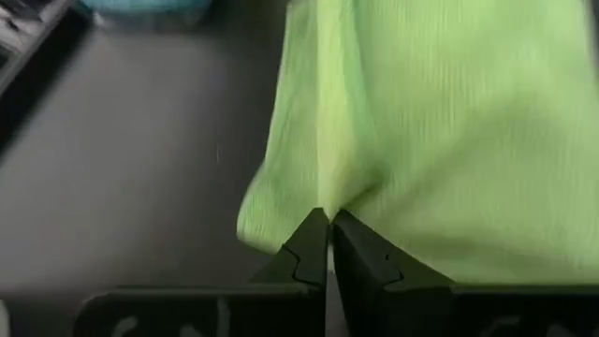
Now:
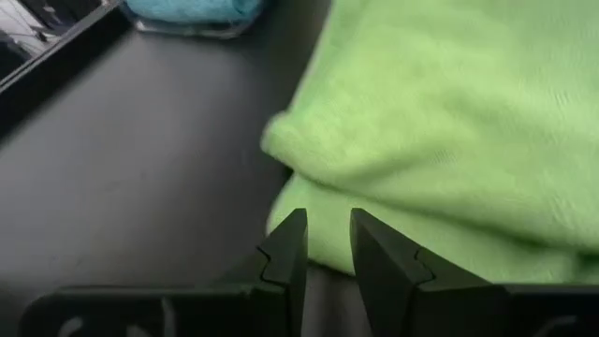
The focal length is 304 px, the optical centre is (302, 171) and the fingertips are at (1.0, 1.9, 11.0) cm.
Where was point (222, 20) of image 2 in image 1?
[177, 7]
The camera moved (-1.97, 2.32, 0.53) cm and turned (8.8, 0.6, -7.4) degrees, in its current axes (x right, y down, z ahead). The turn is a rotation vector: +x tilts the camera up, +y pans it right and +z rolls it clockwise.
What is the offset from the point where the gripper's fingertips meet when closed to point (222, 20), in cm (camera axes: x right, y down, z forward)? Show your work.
Same point in image 1: (177, 7)
Lens distortion: small
With the camera's turn undone = (177, 7) rotated by (-8.8, -0.6, 7.4) degrees = (200, 49)
Shift in y = 49 - 20 = 29 px
Pixels from centre = 49 - 171 = -122 px
Depth = (focal length × move down - pixels from centre × move ahead) / shift = (304 × 2.32 - (-122) × 0.53) / 29 = (705.28 - (-64.66)) / 29 = 769.94 / 29 = 26.5 cm
Right of the camera = (x - centre x) × depth / focal length = (222 - 302) × 26.5 / 304 = -7.0 cm
Down from the camera = (y - centre y) × depth / focal length = (20 - 171) × 26.5 / 304 = -13.2 cm
From the fingertips = (right, down, depth) - fingertips = (-7.0, -13.2, 26.5) - (1.0, 1.9, 11.0) = (-8.0, -15.1, 15.5) cm
If I closed now, would that point be between the fingertips? no
